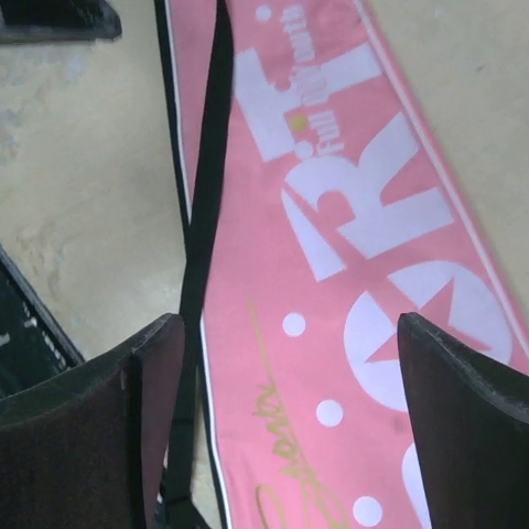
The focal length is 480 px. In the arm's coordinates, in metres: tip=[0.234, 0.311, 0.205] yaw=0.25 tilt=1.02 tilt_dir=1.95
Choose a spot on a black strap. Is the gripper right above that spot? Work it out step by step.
Black strap: at (203, 236)
Spot straight below the gripper: (346, 323)
Error right in the picture ~ -0.099 m
Error up in the picture ~ 0.061 m
Picture right, in the arm's axes = (cos(yaw), sin(yaw)) = (cos(0.25), sin(0.25)) = (0.969, 0.247)
Picture up, in the arm's axes = (-sin(yaw), cos(yaw)) = (-0.247, 0.969)
Move = error right * picture right + error up * picture up = -0.099 * (0.969, 0.247) + 0.061 * (-0.247, 0.969) = (-0.111, 0.035) m
New position = tip + move = (0.234, 0.311) + (-0.111, 0.035) = (0.123, 0.346) m
Length of the move = sqrt((-0.111)**2 + 0.035**2) = 0.116 m
Lined up (within 0.02 m)? 0.116 >= 0.02, so no
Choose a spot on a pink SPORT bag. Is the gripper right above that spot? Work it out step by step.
Pink SPORT bag: at (333, 234)
Spot straight below the gripper: (346, 323)
Error right in the picture ~ -0.008 m
Error up in the picture ~ 0.059 m
Picture right, in the arm's axes = (cos(yaw), sin(yaw)) = (cos(0.25), sin(0.25)) = (0.969, 0.247)
Picture up, in the arm's axes = (-sin(yaw), cos(yaw)) = (-0.247, 0.969)
Move = error right * picture right + error up * picture up = -0.008 * (0.969, 0.247) + 0.059 * (-0.247, 0.969) = (-0.022, 0.055) m
New position = tip + move = (0.234, 0.311) + (-0.022, 0.055) = (0.212, 0.366) m
Length of the move = sqrt((-0.022)**2 + 0.055**2) = 0.059 m
Lined up (within 0.02 m)? 0.059 >= 0.02, so no
